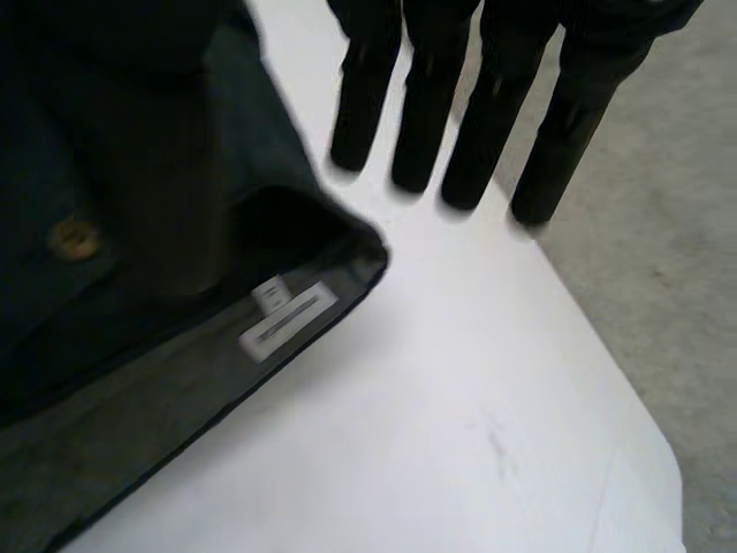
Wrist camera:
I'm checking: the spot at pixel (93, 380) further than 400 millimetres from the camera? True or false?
False
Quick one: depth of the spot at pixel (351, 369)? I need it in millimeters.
276 millimetres
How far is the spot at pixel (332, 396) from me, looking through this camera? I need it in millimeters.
254 millimetres
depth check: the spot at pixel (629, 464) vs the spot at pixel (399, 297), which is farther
The spot at pixel (629, 464)
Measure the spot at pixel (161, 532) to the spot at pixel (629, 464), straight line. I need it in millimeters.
494 millimetres
